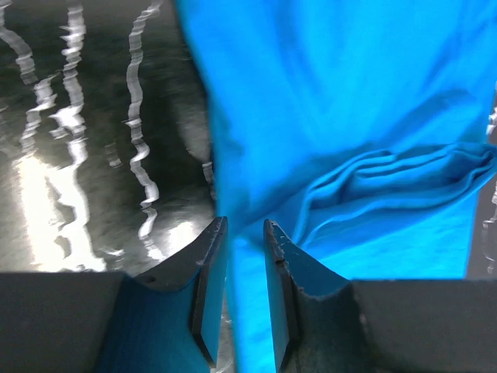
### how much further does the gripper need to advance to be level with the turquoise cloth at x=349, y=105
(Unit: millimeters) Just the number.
83

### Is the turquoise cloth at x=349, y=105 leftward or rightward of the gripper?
right

